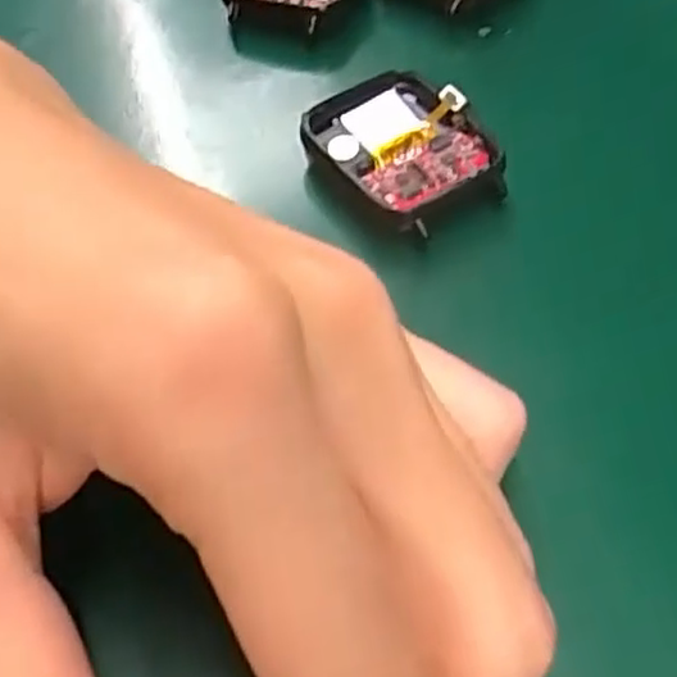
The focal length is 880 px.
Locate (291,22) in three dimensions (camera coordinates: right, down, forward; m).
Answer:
(-0.013, -0.086, 0.236)

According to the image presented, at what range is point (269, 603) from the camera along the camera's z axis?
0.329 ft

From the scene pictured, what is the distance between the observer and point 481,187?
20.1 centimetres

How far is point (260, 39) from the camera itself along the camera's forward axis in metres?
0.241

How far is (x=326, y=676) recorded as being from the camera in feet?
0.333

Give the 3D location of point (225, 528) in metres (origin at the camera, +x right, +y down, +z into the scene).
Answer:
(-0.013, 0.021, 0.098)

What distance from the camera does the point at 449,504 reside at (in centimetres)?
11.5

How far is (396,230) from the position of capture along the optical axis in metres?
0.197

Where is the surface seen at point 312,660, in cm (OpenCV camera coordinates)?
(-0.3, 3.7, 10.1)

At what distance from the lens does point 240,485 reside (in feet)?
0.323

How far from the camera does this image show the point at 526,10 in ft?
0.820

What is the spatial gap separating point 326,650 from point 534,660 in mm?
33

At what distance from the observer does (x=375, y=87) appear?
21.6 cm
